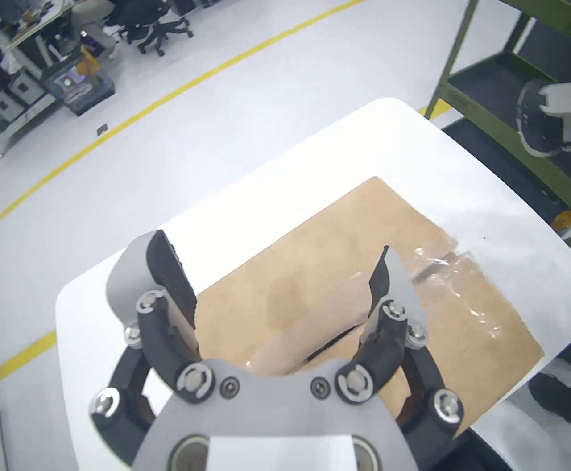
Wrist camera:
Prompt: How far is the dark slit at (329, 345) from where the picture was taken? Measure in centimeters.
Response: That's 21.1 cm.

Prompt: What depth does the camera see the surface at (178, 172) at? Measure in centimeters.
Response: 140.8 cm from the camera.

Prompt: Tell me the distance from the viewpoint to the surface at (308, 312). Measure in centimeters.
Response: Depth: 22.3 cm.

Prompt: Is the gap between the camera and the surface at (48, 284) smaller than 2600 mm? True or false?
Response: True.

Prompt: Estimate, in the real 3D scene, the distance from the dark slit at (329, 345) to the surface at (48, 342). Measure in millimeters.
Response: Looks like 1729 mm.

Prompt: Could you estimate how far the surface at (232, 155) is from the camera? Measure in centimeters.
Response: Looks like 137.7 cm.

